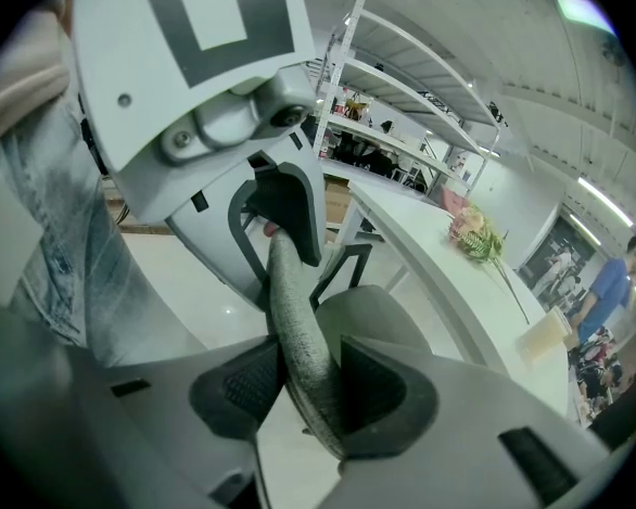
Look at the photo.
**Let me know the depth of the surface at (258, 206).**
155 millimetres from the camera.

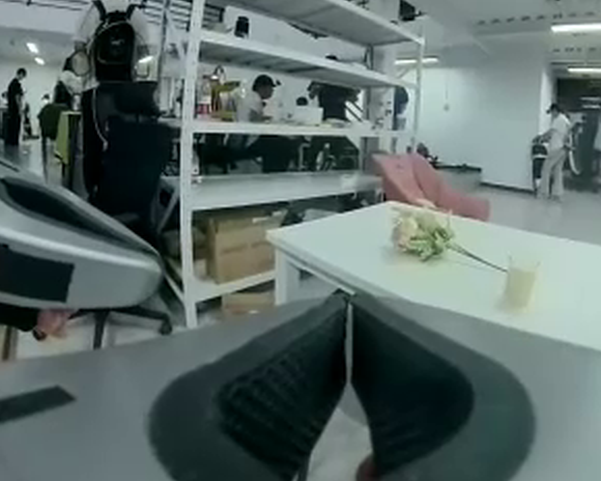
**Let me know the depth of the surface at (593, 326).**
399 millimetres from the camera.

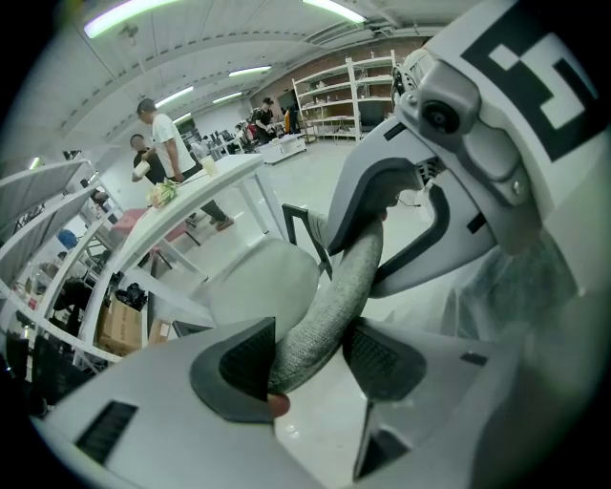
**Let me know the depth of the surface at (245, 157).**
595 millimetres from the camera.

